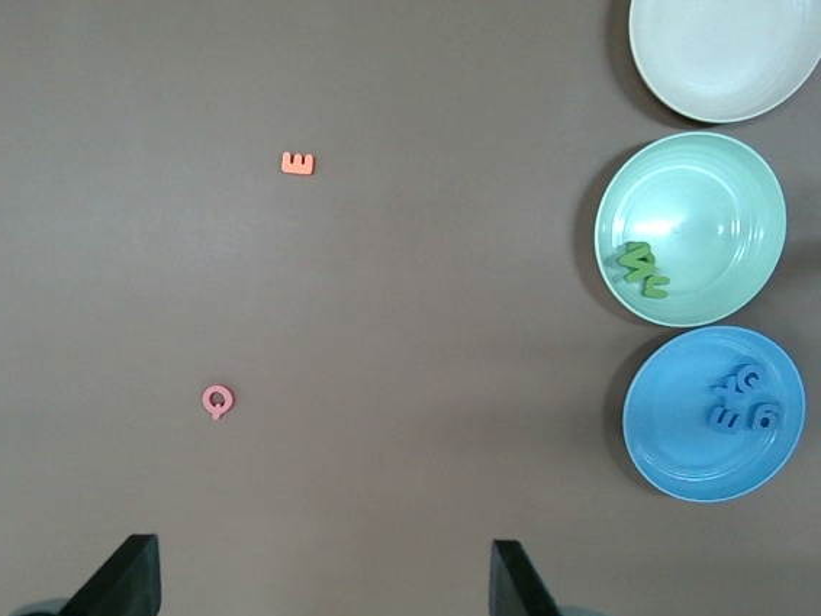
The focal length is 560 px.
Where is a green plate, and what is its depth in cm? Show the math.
Position in the image: (694, 209)
Edges: (690, 132), (690, 325)
Size in pixels = 325 - 132 = 193 px
True size ≈ 19.6 cm
Distance = focal length × true size / size in pixels = 560 × 19.6 / 193 = 56.9 cm
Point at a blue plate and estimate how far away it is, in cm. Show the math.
Position in the image: (715, 399)
Edges: (715, 326), (715, 500)
Size in pixels = 500 - 326 = 174 px
True size ≈ 19.6 cm
Distance = focal length × true size / size in pixels = 560 × 19.6 / 174 = 63.1 cm
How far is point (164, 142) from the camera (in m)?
0.589
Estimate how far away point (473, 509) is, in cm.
64.8
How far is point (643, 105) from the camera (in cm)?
58.1
